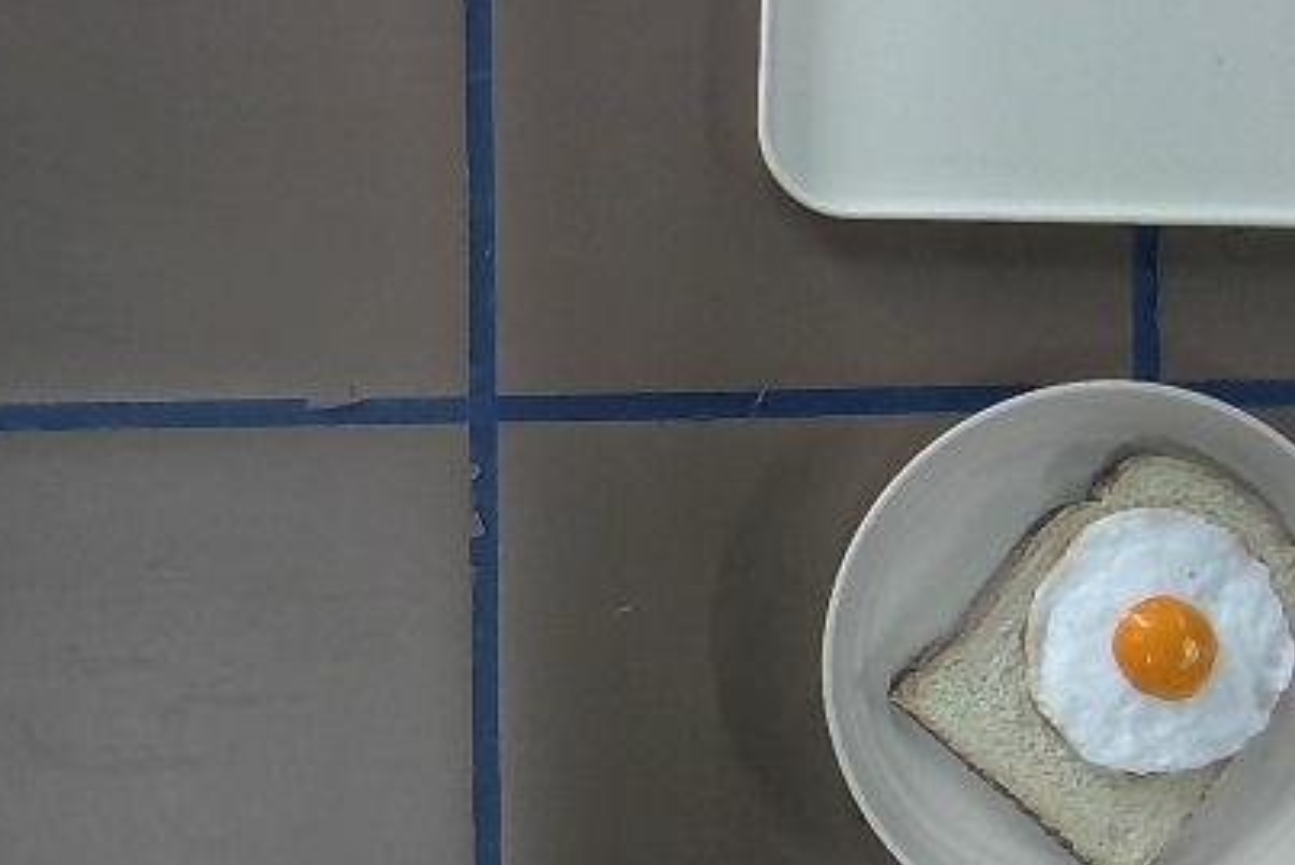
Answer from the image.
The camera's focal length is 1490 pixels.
Prompt: the egg-topped slice located at (1161,638), width
Response: around 9.2 centimetres

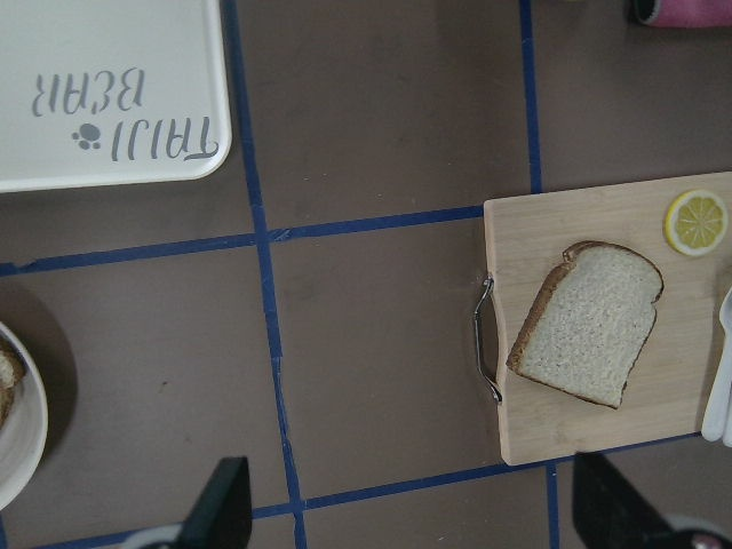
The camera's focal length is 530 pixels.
Prompt: the bread located at (590,319), width
Response: around 10.5 centimetres

